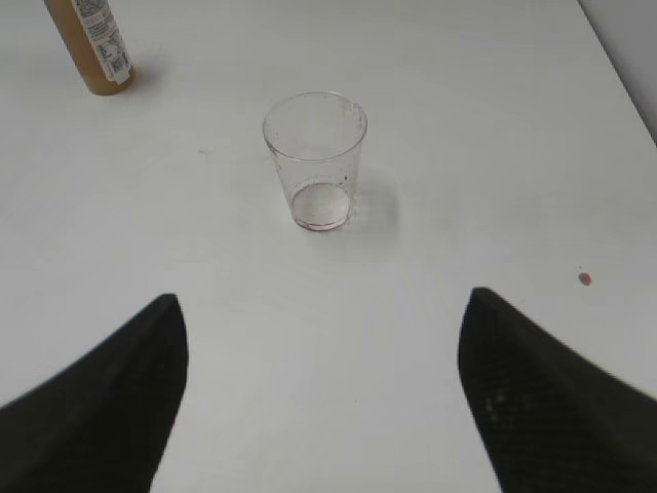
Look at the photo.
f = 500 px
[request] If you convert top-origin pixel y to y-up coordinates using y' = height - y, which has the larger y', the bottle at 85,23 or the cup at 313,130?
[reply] The bottle.
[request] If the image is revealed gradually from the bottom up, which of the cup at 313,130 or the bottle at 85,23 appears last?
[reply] The bottle.
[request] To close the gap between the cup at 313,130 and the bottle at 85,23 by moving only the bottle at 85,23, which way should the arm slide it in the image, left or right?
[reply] Right.
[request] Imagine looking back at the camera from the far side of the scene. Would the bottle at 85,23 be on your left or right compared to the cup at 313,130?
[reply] Right.
